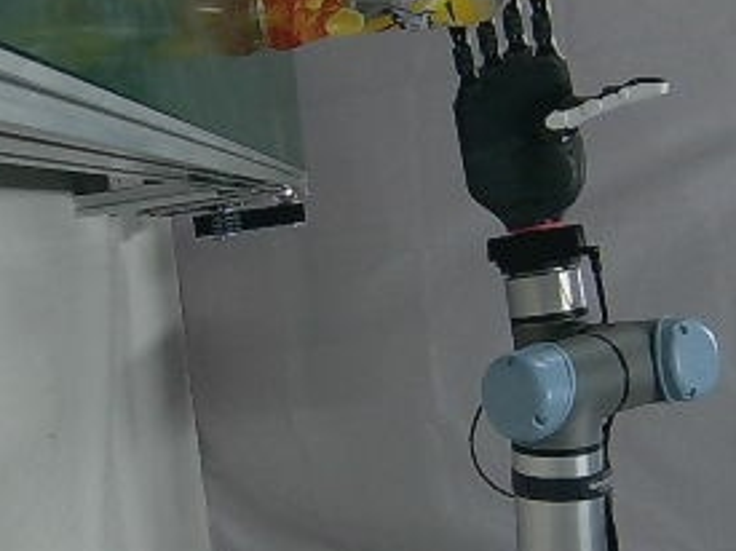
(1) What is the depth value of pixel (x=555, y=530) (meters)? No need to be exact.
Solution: It's roughly 1.06 m from the lens.
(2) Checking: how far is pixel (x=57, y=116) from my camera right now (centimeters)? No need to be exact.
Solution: Maybe 36 cm.
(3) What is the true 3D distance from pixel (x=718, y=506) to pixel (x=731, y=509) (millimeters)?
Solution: I get 16 mm.
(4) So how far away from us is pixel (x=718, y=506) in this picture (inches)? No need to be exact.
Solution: Looks like 61 in.
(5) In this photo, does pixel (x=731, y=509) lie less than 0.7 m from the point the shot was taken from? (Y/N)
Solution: N
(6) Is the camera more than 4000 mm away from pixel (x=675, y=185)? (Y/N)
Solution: N
